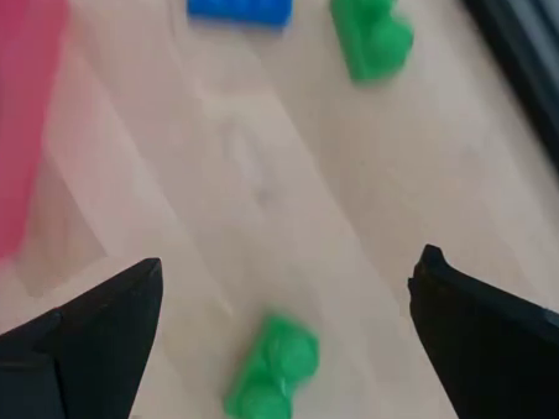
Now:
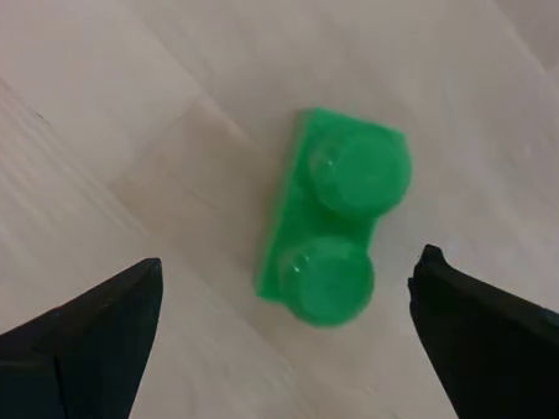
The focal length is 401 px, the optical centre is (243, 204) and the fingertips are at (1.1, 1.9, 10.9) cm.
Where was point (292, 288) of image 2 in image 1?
[250, 415]
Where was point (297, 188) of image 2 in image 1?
[261, 361]
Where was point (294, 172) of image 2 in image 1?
[261, 349]
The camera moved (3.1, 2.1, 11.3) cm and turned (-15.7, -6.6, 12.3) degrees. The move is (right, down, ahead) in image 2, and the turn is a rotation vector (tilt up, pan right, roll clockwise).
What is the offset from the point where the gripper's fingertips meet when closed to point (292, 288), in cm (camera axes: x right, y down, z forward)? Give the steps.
In image 1: (250, 415)
Lens distortion: small
With the camera's turn undone = (250, 415) rotated by (15.7, 6.6, -12.3) degrees = (324, 282)
Parallax in x = 324 − 292 = 32 px
Pixels from centre = 324 − 243 = 81 px
Depth = (focal length × move right − pixels from centre × move ahead) / parallax = (401 × 3.1 − 81 × 11.3) / 32 = (1243.1 − 915.3) / 32 = 327.8 / 32 = 10.2 cm
Right of the camera = (x − centre x) × depth / focal length = (292 − 243) × 10.2 / 401 = 1.2 cm
Down from the camera = (y − centre y) × depth / focal length = (288 − 204) × 10.2 / 401 = 2.1 cm
Offset = (right, down, depth) − fingertips = (1.2, 2.1, 10.2) − (1.1, 1.9, 10.9) = (0.1, 0.2, -0.7) cm
Between the fingers? yes
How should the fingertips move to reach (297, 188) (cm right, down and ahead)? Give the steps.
In image 1: (261, 361)
Lens distortion: small
With the camera's turn undone = (261, 361) rotated by (15.7, 6.6, -12.3) degrees = (325, 234)
Parallax in y = 234 − 188 = 46 px
Pixels from centre = 234 − 204 = 30 px
Depth = (focal length × move down − pixels from centre × move ahead) / parallax = (401 × 2.1 − 30 × 11.3) / 46 = (842.1 − 339) / 46 = 503.1 / 46 = 10.9 cm
Right of the camera = (x − centre x) × depth / focal length = (297 − 243) × 10.9 / 401 = 1.5 cm
Down from the camera = (y − centre y) × depth / focal length = (188 − 204) × 10.9 / 401 = -0.4 cm
Offset = (right, down, depth) − fingertips = (1.5, -0.4, 10.9) − (1.1, 1.9, 10.9) = (0.4, -2.3, 0.0) cm
Between the fingers? no
